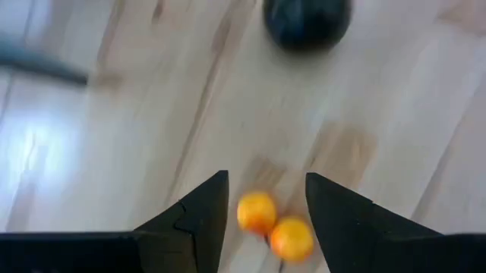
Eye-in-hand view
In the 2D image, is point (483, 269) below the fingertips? Yes.
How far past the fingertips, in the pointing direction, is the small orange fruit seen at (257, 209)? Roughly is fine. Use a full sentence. The approach depth from the fingertips to the small orange fruit seen at (257, 209) is about 54mm.
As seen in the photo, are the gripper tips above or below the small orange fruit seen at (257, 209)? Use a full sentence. In the photo, the gripper tips are above the small orange fruit seen at (257, 209).
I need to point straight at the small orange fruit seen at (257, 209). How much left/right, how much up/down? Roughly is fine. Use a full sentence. To point right at the small orange fruit seen at (257, 209), I need to shift 2mm to the left and 54mm down.
